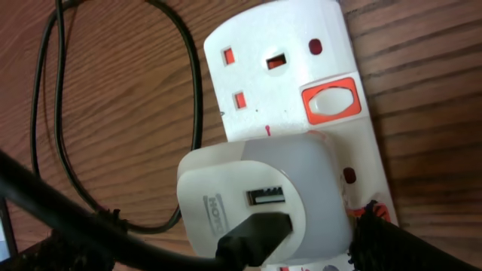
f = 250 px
how do i move the hand so it points straight at the white adapter at 245,178, left/right and up/down
Answer: The alignment correction needed for the white adapter at 245,178 in the tool frame is 2 millimetres right and 23 millimetres up.
Distance of the white adapter at 245,178 from the lens?
Answer: In camera coordinates, the white adapter at 245,178 has a depth of 84 millimetres.
